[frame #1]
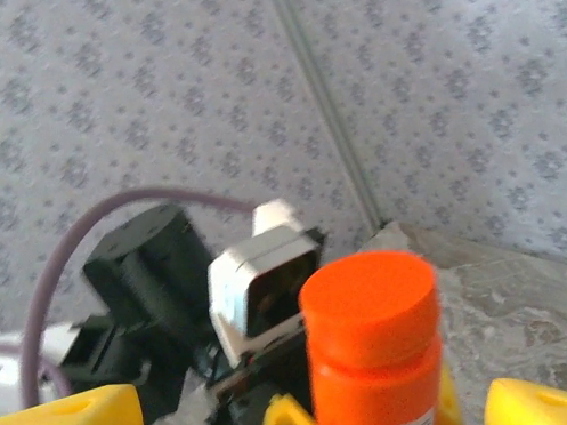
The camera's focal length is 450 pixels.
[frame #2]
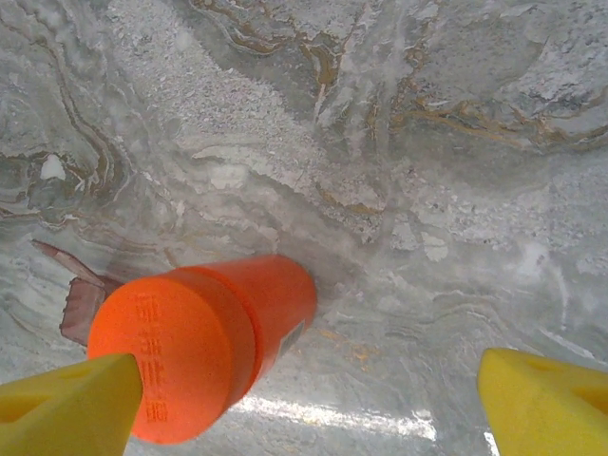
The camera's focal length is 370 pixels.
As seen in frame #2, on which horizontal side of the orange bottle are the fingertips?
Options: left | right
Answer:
right
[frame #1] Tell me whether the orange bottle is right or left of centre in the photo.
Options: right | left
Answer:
right
